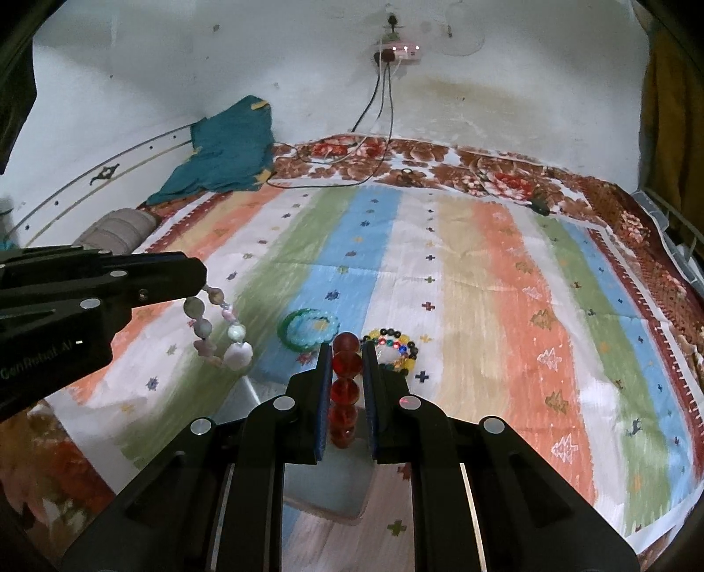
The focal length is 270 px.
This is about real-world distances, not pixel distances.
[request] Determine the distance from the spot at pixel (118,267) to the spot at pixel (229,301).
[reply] 34.0cm.
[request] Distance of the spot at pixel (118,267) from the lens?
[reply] 7.5cm.
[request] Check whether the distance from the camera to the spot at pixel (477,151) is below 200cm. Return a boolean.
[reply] True
